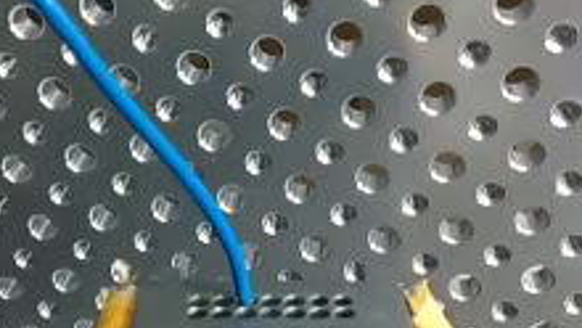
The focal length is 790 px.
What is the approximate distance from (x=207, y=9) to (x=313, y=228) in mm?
69

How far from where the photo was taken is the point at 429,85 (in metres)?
0.212

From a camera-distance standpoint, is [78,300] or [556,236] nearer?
[556,236]

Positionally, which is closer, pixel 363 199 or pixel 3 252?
pixel 363 199

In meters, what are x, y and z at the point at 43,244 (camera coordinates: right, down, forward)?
(-0.076, 0.025, 0.240)

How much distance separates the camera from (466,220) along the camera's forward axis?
0.737ft

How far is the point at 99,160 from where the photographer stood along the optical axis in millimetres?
224

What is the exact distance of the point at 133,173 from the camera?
0.738 ft

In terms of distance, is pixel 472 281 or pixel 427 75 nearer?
pixel 427 75

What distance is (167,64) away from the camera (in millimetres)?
209

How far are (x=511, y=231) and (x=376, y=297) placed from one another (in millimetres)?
113

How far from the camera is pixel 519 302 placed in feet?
0.767

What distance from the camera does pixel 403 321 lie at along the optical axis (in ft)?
0.380

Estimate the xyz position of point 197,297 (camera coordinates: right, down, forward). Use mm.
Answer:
(-15, 21, 122)

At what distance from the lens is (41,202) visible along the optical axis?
23.3 centimetres

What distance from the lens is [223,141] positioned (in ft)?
0.724

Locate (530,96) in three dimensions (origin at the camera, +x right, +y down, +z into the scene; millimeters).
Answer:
(60, -17, 205)

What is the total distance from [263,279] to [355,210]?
37 mm

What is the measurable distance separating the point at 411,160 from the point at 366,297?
0.099m

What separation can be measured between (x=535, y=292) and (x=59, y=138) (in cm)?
14.3

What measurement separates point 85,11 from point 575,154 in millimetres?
131
